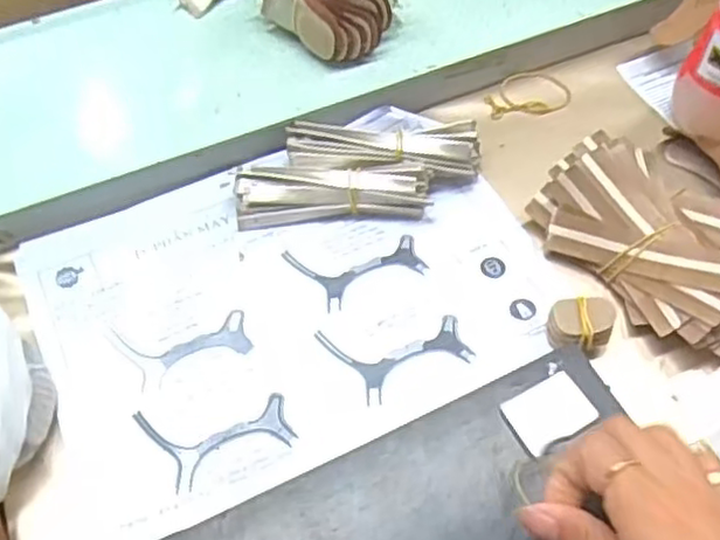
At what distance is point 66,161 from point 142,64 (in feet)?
0.327

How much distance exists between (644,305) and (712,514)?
170 mm

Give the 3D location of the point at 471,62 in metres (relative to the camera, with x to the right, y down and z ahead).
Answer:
(0.081, -0.151, 0.552)

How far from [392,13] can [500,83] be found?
3.75 inches

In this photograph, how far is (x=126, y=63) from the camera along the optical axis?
57.0cm

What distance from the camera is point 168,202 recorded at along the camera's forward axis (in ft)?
1.671

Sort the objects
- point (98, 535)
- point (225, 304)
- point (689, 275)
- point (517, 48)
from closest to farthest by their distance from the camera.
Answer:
point (98, 535)
point (689, 275)
point (225, 304)
point (517, 48)

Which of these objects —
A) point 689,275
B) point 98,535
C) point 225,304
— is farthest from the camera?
point 225,304

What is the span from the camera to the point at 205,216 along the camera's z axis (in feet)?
1.657

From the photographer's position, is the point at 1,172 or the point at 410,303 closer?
the point at 410,303

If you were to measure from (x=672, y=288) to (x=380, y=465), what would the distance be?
0.636 feet

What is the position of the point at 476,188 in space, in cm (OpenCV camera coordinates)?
(7.8, -5.5, 51.2)

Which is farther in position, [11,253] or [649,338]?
[11,253]

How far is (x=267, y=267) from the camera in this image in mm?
483

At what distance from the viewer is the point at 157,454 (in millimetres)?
416

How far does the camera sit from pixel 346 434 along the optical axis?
16.45 inches

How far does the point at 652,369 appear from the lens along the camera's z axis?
43.3 cm

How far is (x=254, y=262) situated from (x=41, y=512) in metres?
0.187

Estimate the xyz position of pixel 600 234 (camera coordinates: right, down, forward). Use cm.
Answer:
(14.5, -2.2, 45.8)

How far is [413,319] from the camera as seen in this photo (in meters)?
0.457

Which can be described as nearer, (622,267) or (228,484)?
(228,484)

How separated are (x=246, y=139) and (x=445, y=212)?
144mm

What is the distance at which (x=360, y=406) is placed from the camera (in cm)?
42.6
